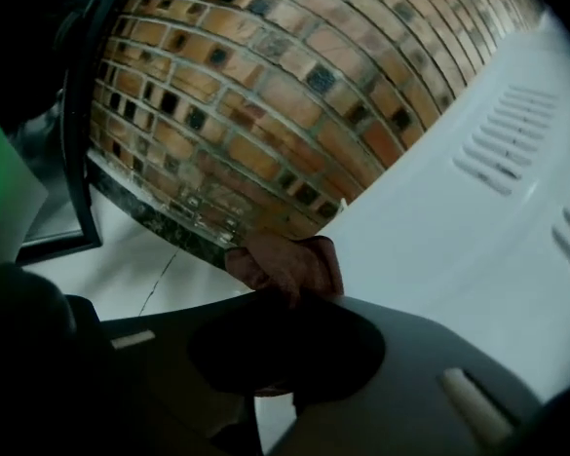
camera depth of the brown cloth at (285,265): 0.112 metres
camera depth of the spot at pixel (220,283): 0.451 metres
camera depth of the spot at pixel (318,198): 0.309 metres
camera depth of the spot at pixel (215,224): 0.376 metres
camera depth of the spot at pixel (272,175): 0.283 metres
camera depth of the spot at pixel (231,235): 0.397 metres
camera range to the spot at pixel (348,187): 0.288 metres
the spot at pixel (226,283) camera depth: 0.463 metres
